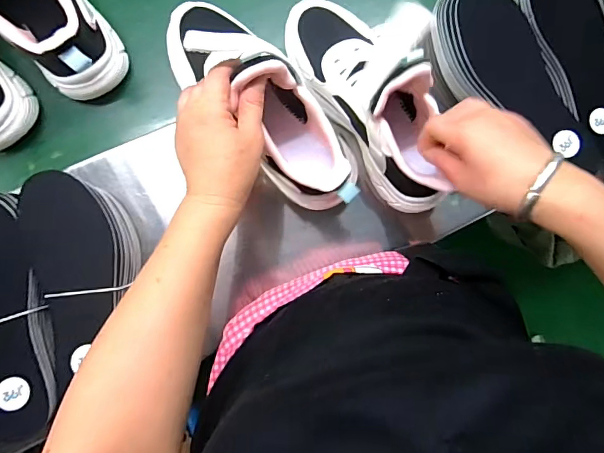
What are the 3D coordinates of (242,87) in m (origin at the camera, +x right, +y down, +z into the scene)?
(-0.047, -0.110, 0.329)

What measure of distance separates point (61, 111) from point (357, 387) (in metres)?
0.427

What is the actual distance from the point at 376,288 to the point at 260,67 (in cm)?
19.1

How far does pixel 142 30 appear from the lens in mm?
468

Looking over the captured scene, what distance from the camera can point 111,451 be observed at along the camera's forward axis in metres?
0.271

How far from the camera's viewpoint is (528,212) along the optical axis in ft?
0.912

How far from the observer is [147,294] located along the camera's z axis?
0.302 metres

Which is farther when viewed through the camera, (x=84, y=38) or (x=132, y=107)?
(x=132, y=107)

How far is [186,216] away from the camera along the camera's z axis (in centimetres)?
31.8

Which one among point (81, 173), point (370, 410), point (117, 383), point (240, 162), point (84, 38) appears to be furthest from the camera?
point (81, 173)

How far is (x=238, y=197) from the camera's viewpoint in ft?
1.068

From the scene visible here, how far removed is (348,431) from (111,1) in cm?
48.6

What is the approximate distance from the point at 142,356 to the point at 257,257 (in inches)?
9.24

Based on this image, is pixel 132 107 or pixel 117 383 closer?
pixel 117 383

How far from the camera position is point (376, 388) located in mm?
212

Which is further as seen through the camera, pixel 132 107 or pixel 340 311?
pixel 132 107

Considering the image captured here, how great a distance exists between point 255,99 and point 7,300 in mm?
283

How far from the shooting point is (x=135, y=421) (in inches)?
11.08

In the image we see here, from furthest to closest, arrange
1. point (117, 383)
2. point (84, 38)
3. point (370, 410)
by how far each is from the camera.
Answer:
point (84, 38) → point (117, 383) → point (370, 410)

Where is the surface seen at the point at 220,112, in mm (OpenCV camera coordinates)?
(-60, -85, 315)

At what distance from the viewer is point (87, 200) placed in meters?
0.401

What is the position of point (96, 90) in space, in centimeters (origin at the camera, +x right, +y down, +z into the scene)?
(-21.3, -14.3, 45.0)

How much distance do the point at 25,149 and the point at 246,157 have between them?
28.8cm
